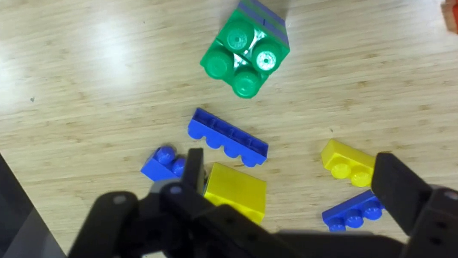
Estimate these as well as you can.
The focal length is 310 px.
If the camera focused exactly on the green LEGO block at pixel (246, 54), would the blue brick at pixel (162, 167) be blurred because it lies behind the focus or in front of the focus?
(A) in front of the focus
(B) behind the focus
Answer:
(B) behind the focus
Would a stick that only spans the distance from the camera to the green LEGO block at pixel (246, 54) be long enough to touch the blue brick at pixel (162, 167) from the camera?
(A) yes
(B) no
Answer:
(B) no
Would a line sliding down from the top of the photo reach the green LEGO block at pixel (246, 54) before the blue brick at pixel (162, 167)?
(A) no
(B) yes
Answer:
(B) yes
